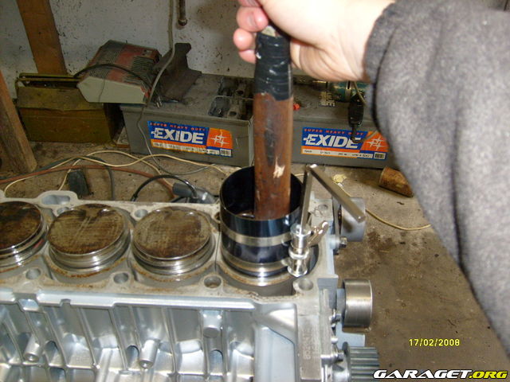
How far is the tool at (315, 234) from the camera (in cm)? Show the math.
Opposite edges: (287, 271), (359, 207)
Real size across the line of sight ≈ 8.7 cm
Size in pixels = sqrt((359 - 287)^2 + (271 - 207)^2) = 96 px
Focal length ≈ 520 px
Depth = focal length * real size / size in pixels = 520 * 8.7 / 96 = 47.1 cm
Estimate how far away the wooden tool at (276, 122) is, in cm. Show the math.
Opposite edges: (273, 26), (273, 218)
Real size across the line of sight ≈ 17.5 cm
Size in pixels = 218 - 26 = 192 px
Depth = focal length * real size / size in pixels = 520 * 17.5 / 192 = 47.4 cm
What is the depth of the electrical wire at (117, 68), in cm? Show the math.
Opposite edges: (73, 75), (150, 85)
Real size across the line of sight ≈ 30.2 cm
Size in pixels = sqrt((150 - 73)^2 + (85 - 75)^2) = 78 px
Depth = focal length * real size / size in pixels = 520 * 30.2 / 78 = 201.3 cm
